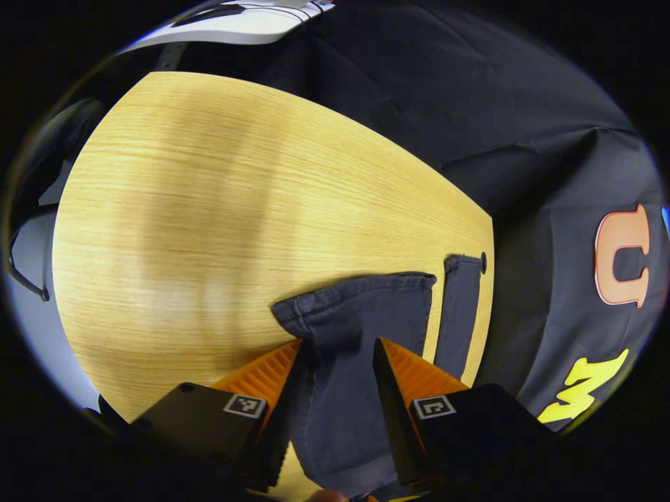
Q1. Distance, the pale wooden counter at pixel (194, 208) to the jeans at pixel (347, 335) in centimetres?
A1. 13.1 cm

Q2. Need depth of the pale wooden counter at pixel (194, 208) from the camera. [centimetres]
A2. 9.5 cm

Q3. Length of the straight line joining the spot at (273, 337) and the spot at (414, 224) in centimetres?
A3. 17.6 cm

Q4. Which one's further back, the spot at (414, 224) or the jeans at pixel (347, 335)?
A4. the spot at (414, 224)

